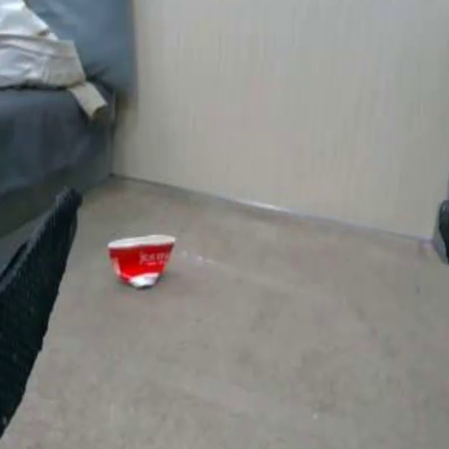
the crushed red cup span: 5.3 in.
